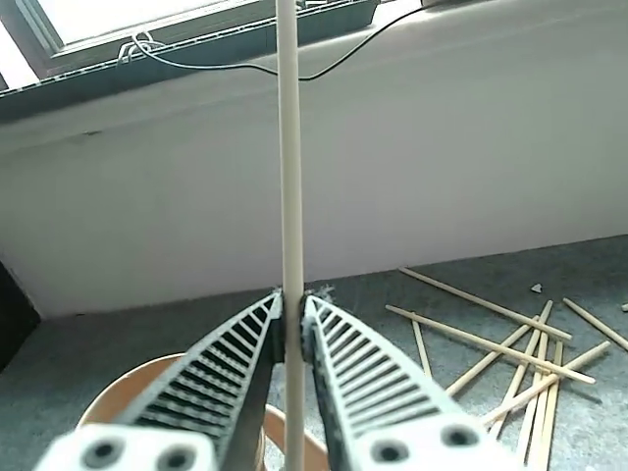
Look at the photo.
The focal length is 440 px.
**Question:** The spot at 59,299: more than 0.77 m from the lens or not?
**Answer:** No

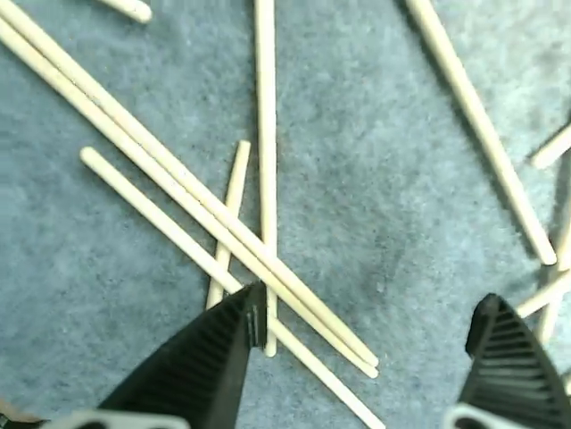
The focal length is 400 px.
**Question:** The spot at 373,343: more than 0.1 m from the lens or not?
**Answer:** Yes

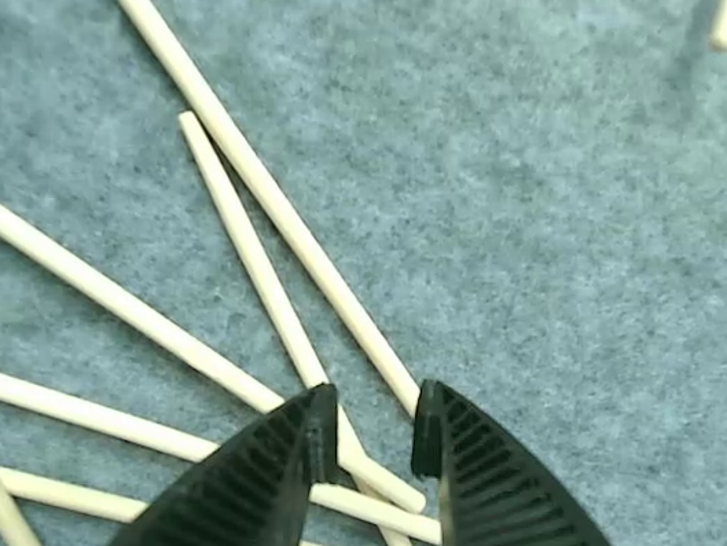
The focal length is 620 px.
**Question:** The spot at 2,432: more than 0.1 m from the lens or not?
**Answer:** Yes

